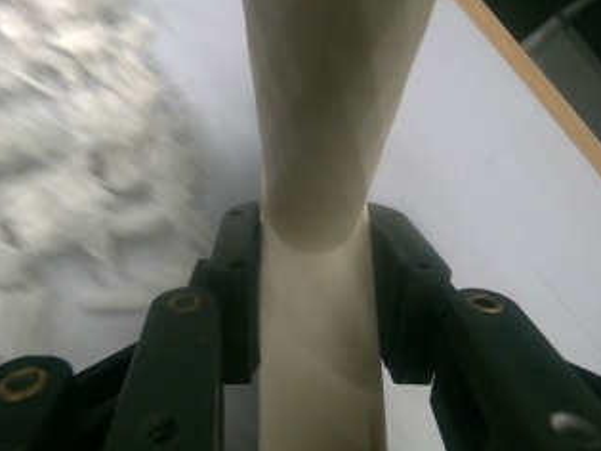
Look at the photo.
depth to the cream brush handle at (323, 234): 9.4 cm
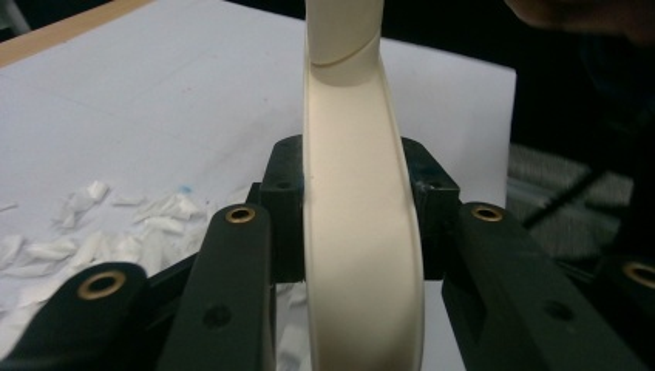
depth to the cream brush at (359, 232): 8.1 cm
